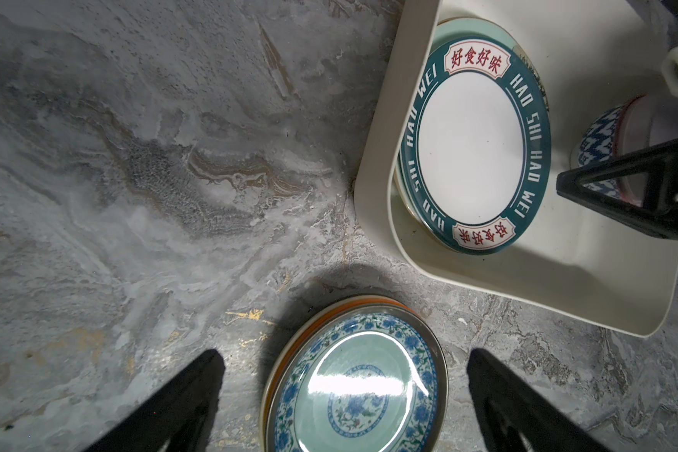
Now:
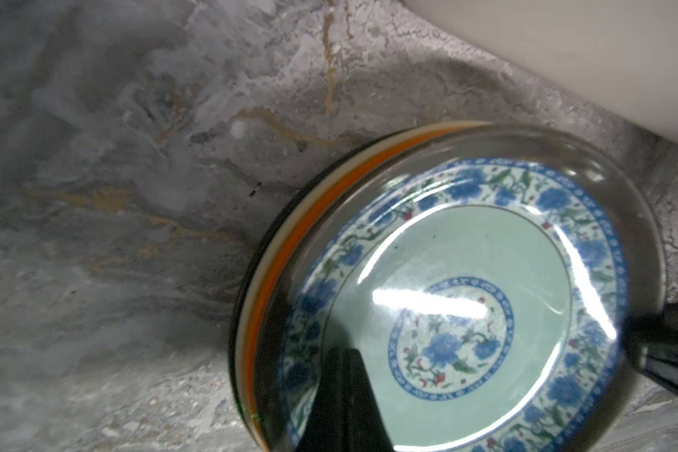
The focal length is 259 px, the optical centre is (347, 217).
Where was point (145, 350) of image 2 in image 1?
[251, 386]
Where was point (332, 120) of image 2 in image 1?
[344, 280]
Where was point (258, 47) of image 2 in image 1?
[319, 255]
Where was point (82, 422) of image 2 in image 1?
[215, 426]
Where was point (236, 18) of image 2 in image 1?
[312, 246]
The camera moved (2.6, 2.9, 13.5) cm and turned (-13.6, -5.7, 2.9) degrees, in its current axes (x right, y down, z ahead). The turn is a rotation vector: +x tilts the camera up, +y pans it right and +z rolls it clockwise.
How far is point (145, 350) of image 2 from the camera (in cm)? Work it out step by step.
Match in image 1: (251, 386)
Lens distortion: small, but non-square pixels can throw off triangulation
Depth by eye ≈ 9.5 cm
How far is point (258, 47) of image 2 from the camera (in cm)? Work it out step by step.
Match in image 1: (319, 255)
Lens distortion: small, but non-square pixels can throw off triangulation
Depth by eye ≈ 8.2 cm
